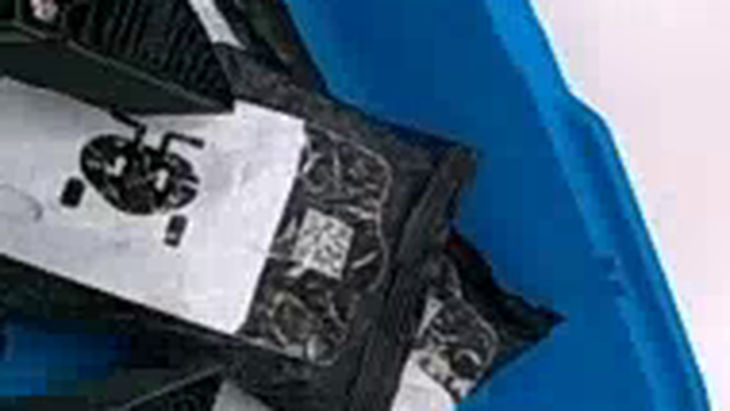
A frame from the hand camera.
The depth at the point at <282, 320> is 7.6 inches.
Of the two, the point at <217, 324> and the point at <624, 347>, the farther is the point at <624, 347>.
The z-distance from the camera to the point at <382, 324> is 8.2 inches.
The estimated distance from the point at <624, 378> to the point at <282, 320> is 4.6 inches.
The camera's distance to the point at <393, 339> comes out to 8.3 inches.
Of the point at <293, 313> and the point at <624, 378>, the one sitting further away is the point at <624, 378>.
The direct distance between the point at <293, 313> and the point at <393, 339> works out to 1.2 inches.
